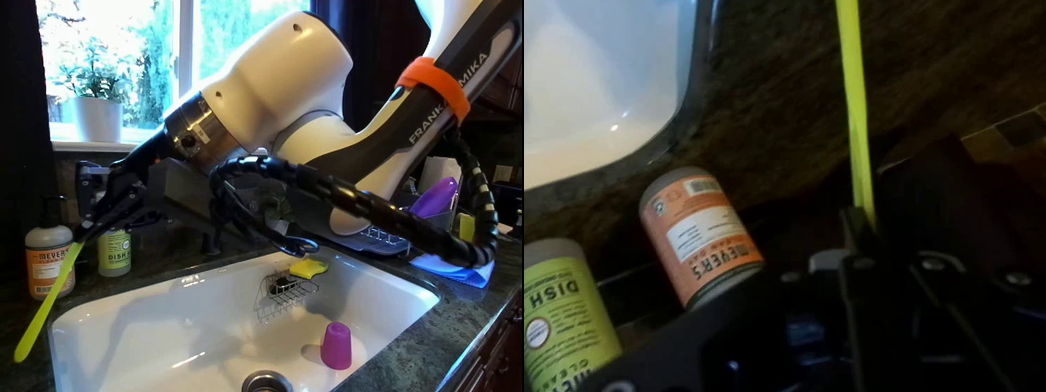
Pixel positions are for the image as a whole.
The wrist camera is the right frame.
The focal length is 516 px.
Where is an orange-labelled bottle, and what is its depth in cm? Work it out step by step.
Location: (702, 237)
Edges: (658, 254), (734, 209)
Apparent span = √((734 − 658)² + (254 − 209)²) = 88 px
Physical span ≈ 6.6 cm
Depth = focal length × physical span ÷ apparent span = 516 × 6.6 ÷ 88 = 38.7 cm
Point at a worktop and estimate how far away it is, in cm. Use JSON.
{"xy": [776, 62], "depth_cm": 37.1}
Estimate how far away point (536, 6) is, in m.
0.42
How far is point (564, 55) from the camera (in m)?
0.41
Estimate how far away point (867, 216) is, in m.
0.16
